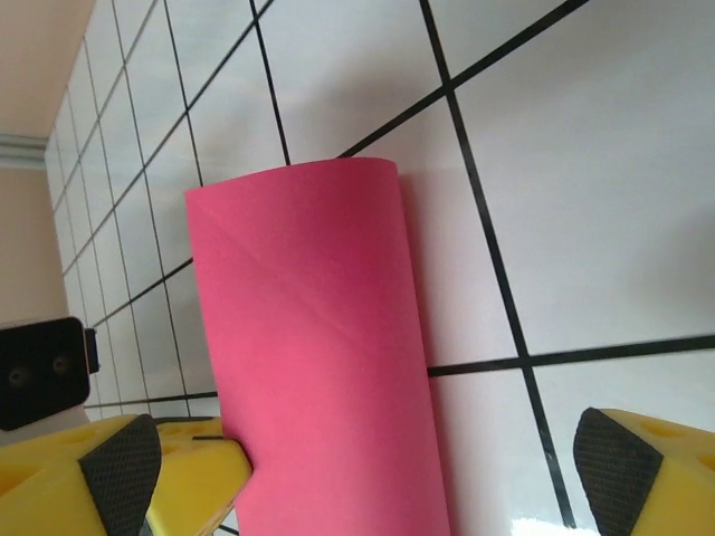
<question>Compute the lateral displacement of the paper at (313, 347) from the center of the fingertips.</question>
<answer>17 millimeters left or so.</answer>
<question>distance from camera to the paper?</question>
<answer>Its depth is about 149 millimeters.</answer>
